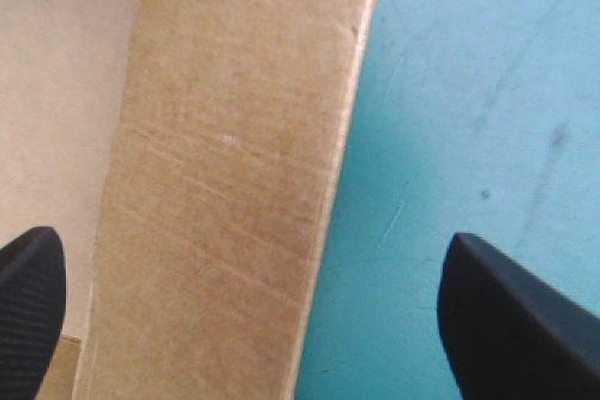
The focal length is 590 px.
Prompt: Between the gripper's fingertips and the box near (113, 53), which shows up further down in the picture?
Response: The gripper's fingertips.

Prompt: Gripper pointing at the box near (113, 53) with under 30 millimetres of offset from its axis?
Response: No.

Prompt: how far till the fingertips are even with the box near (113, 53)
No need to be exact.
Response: About 0.17 metres.

